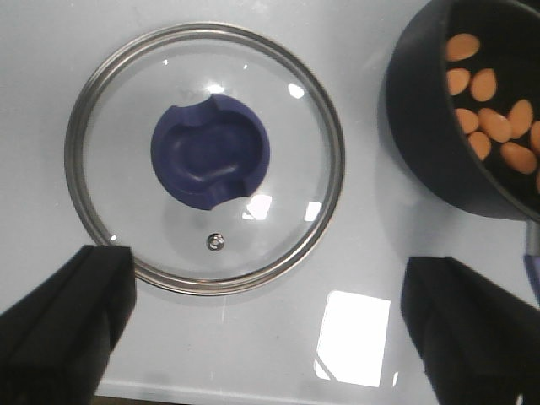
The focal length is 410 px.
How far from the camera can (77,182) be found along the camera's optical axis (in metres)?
0.256

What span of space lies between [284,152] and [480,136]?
0.451 feet

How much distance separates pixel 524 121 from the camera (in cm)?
29.2

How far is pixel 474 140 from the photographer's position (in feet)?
0.949

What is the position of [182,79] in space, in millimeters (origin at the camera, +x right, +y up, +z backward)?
(-58, 68, -272)

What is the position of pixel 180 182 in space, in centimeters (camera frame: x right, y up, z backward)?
(-4.7, 0.1, -21.5)

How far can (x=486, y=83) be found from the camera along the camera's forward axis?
293 mm

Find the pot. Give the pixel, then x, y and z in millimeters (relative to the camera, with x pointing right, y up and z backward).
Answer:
(422, 126), at (85, 32, -234)

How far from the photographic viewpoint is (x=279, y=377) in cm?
27.1

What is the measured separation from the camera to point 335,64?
284mm

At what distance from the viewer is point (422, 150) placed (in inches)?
9.74

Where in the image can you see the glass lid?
(206,156)

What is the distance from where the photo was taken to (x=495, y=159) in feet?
0.959

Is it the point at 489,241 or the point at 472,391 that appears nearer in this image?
the point at 472,391

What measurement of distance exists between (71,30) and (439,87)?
0.734 ft

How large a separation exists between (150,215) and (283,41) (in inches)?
5.75

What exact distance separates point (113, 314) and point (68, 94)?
0.216m

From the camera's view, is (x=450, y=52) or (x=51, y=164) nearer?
(x=51, y=164)
